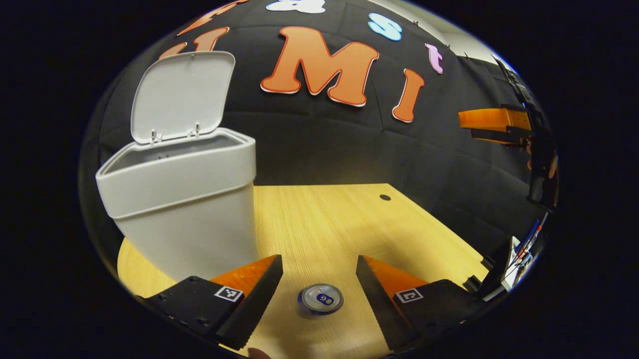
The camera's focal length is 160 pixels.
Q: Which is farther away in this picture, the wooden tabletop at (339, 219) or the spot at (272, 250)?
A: The wooden tabletop at (339, 219), it's more distant.
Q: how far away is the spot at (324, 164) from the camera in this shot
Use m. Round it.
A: I'd say 0.67 m.
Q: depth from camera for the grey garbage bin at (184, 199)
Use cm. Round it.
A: Estimated at 12 cm.
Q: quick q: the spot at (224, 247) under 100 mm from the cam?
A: nope
